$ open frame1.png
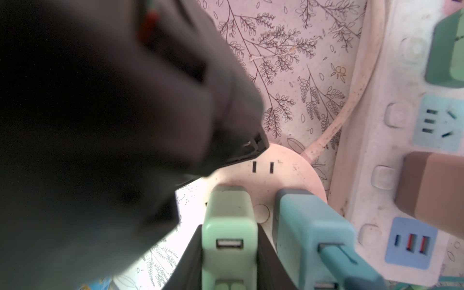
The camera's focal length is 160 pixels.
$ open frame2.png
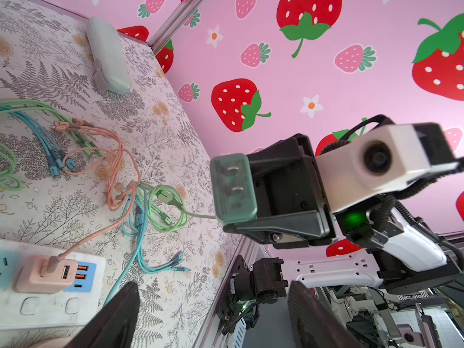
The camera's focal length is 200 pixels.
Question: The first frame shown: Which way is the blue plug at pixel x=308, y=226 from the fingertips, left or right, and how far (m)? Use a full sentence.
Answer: Taken left-right from the claw, the blue plug at pixel x=308, y=226 is located 0.039m right.

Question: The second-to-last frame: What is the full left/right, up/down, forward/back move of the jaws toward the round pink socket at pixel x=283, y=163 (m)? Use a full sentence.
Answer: In gripper coordinates, the offset from the fingertips to the round pink socket at pixel x=283, y=163 is 0.041m right, 0.021m up and 0.036m forward.

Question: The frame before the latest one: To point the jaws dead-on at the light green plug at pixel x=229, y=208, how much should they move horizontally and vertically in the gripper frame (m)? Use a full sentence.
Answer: Depth aside, aligning with the light green plug at pixel x=229, y=208 needs a move of 0.001m right and 0.021m up.

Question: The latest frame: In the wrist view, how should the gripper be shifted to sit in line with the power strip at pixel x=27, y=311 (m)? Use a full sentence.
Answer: The horizontal and vertical correction to target the power strip at pixel x=27, y=311 is 0.196m left and 0.127m down.

